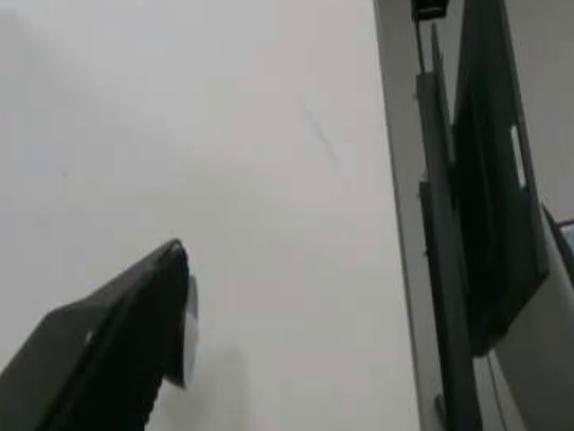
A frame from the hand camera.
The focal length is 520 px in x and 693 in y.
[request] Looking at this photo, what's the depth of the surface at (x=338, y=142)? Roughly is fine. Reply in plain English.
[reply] The surface at (x=338, y=142) lies at roughly 97 cm from the camera.
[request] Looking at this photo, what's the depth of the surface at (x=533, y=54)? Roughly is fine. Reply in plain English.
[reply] The surface at (x=533, y=54) lies at roughly 324 cm from the camera.
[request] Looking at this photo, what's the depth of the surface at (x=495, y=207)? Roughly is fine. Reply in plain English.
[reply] The surface at (x=495, y=207) lies at roughly 91 cm from the camera.
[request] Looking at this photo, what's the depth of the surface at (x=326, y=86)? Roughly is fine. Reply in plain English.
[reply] The surface at (x=326, y=86) lies at roughly 100 cm from the camera.
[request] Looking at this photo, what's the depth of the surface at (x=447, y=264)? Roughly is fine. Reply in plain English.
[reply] The surface at (x=447, y=264) lies at roughly 101 cm from the camera.
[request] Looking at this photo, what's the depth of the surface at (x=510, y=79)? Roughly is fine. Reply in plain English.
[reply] The surface at (x=510, y=79) lies at roughly 82 cm from the camera.
